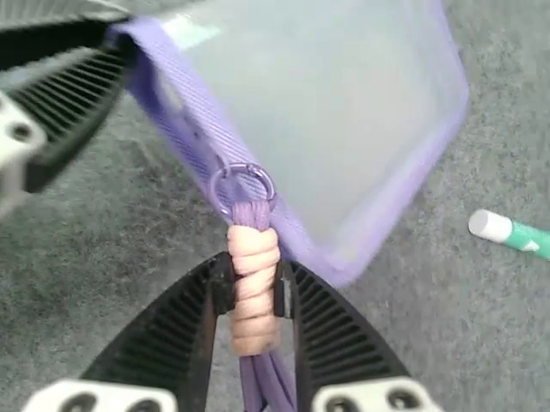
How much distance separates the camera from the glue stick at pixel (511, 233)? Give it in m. 0.283 metres
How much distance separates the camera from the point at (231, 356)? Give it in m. 0.262 metres
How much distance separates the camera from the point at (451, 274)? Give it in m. 0.286 metres
